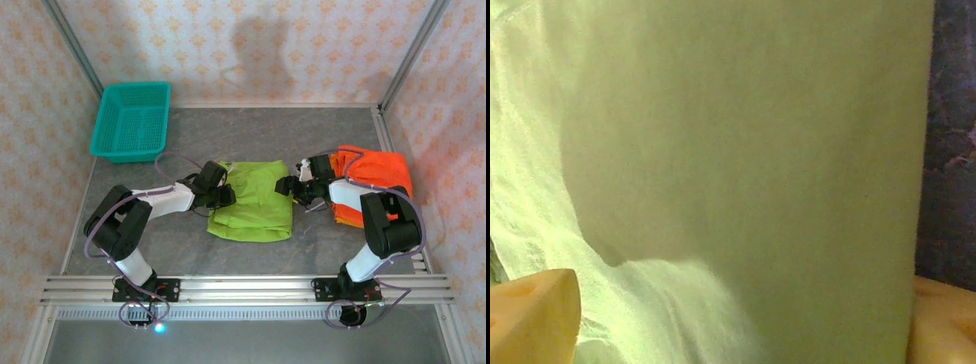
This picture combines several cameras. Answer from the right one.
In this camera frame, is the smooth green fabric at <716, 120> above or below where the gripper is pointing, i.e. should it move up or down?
up
